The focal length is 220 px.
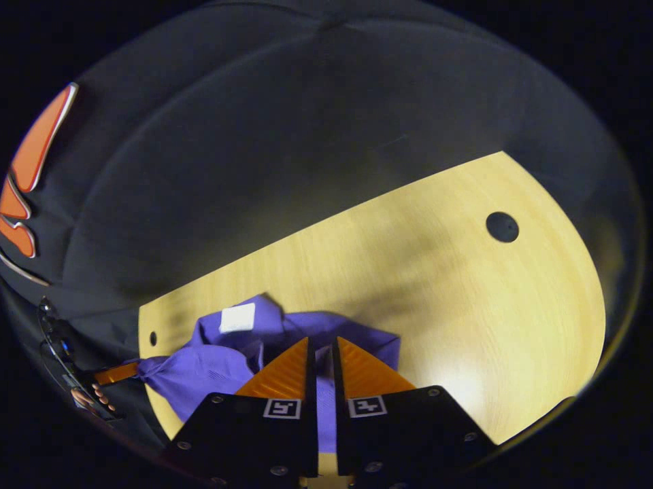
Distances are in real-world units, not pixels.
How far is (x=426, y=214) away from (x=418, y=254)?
2.91 inches

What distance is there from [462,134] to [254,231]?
0.36 m

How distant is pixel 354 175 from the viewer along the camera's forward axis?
27.2 cm

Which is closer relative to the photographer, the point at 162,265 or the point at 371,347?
the point at 371,347

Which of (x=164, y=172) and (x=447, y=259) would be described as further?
(x=447, y=259)

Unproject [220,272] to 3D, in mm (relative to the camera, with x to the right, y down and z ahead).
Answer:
(-215, 63, 405)

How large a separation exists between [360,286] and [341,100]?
9.88 inches

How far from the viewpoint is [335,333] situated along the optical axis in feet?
0.84

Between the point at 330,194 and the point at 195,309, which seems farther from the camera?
the point at 195,309

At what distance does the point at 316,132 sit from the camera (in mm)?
186

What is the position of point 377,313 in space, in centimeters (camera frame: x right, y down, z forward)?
(6.5, 9.8, 25.8)

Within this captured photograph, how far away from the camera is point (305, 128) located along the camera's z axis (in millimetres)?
178

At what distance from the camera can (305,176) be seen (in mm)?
246

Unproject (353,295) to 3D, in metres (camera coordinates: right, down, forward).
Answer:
(0.036, 0.077, 0.284)

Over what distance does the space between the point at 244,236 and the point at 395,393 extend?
0.32m

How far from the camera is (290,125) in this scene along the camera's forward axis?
0.17 metres

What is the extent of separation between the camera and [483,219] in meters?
0.26

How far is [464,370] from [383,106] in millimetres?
336

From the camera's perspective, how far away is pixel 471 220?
266 millimetres

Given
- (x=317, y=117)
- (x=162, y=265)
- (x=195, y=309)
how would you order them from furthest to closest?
(x=195, y=309) > (x=162, y=265) > (x=317, y=117)

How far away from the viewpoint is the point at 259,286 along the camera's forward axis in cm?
35.3

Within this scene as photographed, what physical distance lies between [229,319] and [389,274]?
26.7 cm

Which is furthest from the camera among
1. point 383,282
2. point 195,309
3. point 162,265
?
point 195,309
